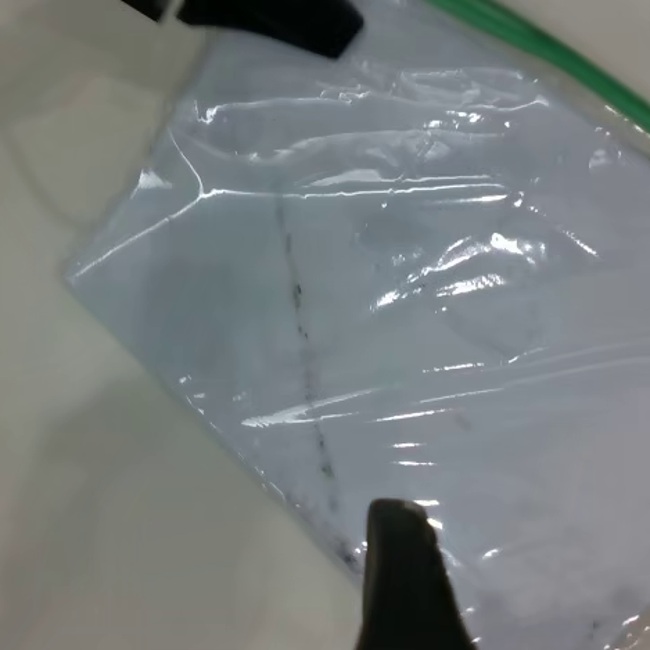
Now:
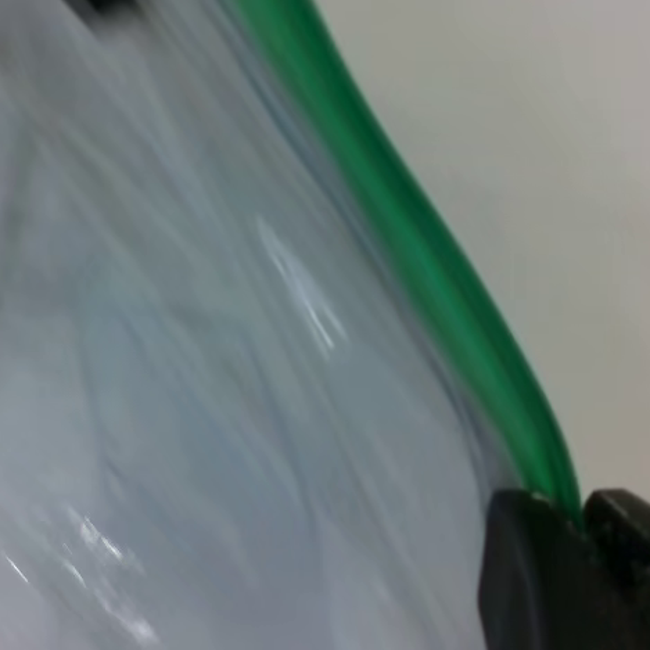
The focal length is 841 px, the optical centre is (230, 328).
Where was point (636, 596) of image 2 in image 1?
on the gripper
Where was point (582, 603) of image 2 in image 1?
on the gripper
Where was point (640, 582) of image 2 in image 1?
on the gripper
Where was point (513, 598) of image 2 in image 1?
on the gripper
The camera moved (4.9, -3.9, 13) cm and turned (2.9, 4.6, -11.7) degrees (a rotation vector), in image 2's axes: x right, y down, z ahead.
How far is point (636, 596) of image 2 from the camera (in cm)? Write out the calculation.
Same point in image 1: it moves with the camera, so can't triangulate
Depth by eye: about 11.2 cm
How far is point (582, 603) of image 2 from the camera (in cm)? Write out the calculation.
Same point in image 1: it moves with the camera, so can't triangulate
Depth by eye: about 9.5 cm
